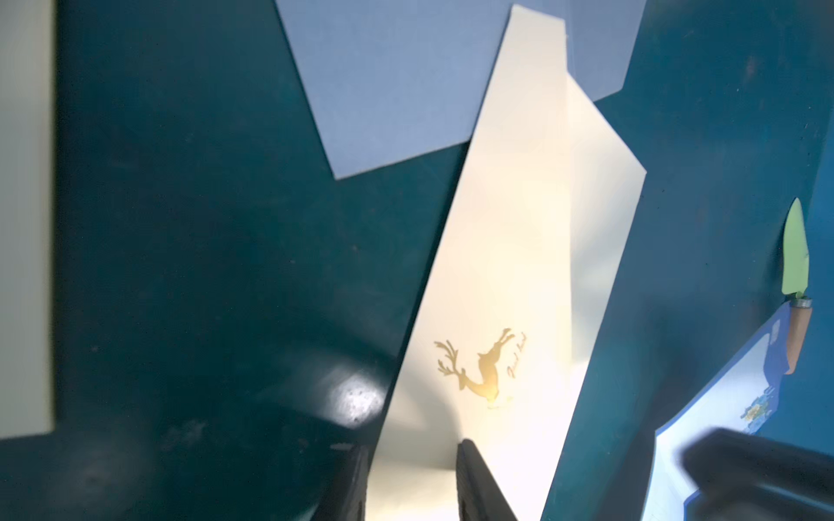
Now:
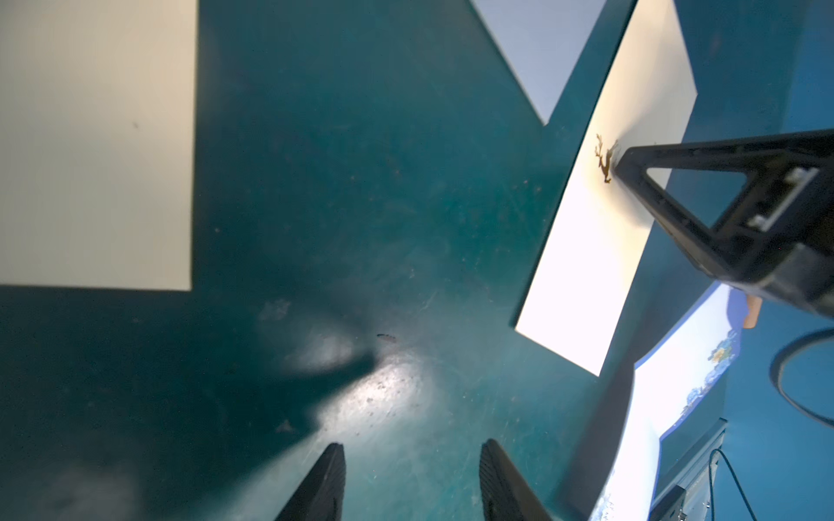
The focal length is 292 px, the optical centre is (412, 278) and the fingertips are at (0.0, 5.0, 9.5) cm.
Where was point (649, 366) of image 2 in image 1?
[672, 432]
